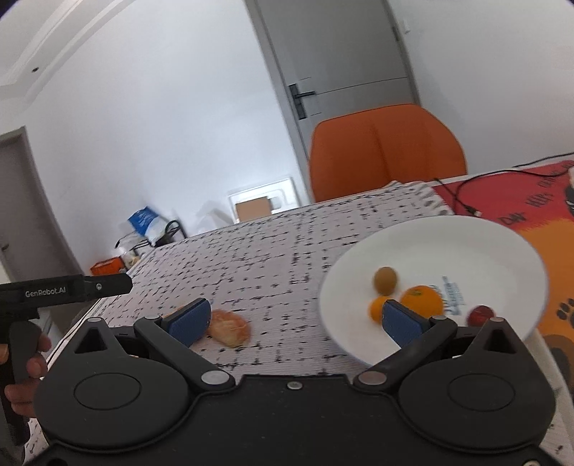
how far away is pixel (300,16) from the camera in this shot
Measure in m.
1.26
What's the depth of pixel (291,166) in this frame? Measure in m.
1.72
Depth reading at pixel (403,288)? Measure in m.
0.25
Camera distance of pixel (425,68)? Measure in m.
1.15
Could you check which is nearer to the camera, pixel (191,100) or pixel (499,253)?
pixel (499,253)
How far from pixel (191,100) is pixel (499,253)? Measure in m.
1.88
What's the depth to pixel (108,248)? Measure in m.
2.14
